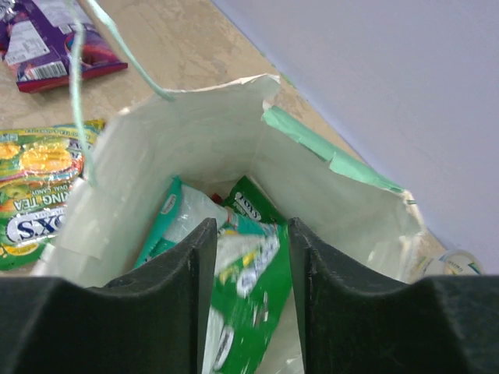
### How far in front of the tool tip does the green packet at pixel <246, 200> sit along the tool axis, ignoring sideways offset? (Unit: millimeters)
148

